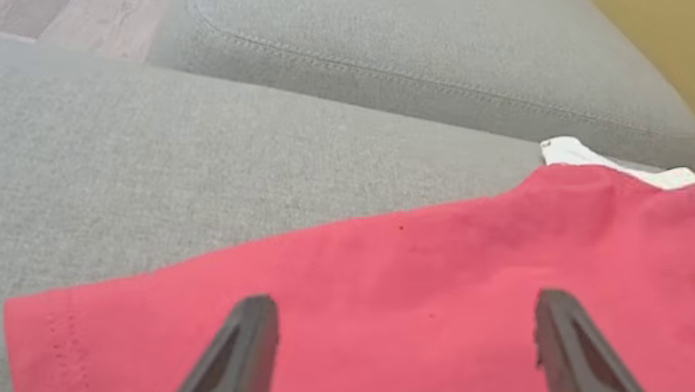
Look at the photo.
Is the distance from the camera to point 519,265 greater than the distance to point 394,7? Yes or no?
No
Is the distance from the camera to point 656,341 greater than the distance to point 55,381? Yes or no?
Yes
Is the distance from the camera to point 448,27 greater than the distance to point 511,367? Yes or no?
Yes
From where this photo was taken, how far away is point 126,253? Answer in centimeters. A rough figure will do.
~24 centimeters
Distance from point 394,7 to point 656,341? Answer in centimeters. A rough figure will do.
~47 centimeters
